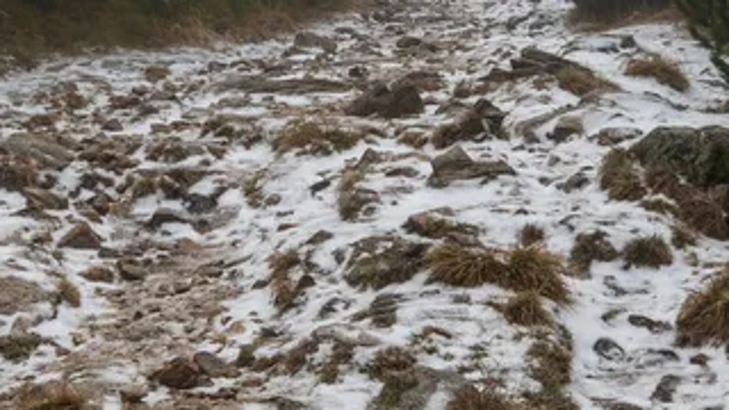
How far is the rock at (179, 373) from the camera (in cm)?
527.0
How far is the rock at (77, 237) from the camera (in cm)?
720.7
